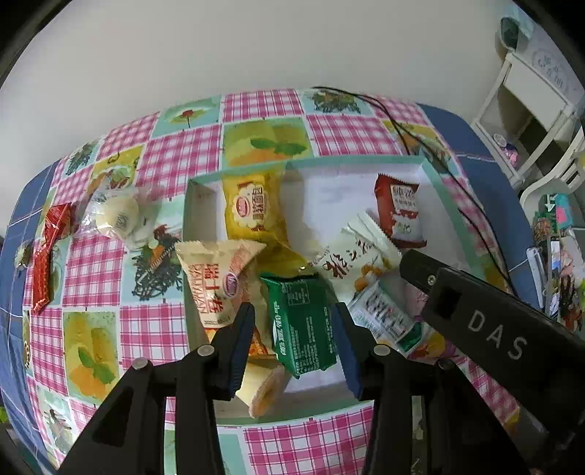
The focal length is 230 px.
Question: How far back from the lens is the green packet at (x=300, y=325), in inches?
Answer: About 5.9 in

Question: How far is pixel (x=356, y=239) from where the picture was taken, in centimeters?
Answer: About 19.7 cm

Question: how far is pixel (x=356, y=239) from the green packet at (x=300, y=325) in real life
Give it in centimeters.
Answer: About 9.4 cm

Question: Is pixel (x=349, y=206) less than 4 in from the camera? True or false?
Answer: False

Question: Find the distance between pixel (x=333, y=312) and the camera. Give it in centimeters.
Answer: About 11.0 cm

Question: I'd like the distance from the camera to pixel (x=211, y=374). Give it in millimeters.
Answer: About 64 mm

